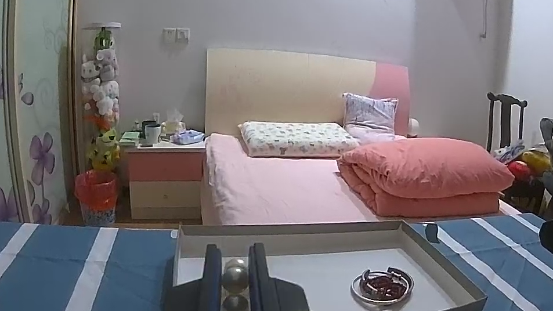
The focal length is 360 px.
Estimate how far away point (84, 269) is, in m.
0.390
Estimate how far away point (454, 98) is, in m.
2.506
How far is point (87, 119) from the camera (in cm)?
204.5
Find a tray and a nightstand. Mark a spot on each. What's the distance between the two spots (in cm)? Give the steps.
Tray: pixel (318, 257), depth ≈ 45.0 cm
Nightstand: pixel (166, 173), depth ≈ 201.9 cm
Difference across the image ≈ 50.9 cm
Depth difference = 201.9 − 45.0 = 156.9 cm
Straight-line distance = √(difference across the image² + depth difference²) = √(50.9² + 156.9²) = 164.9 cm
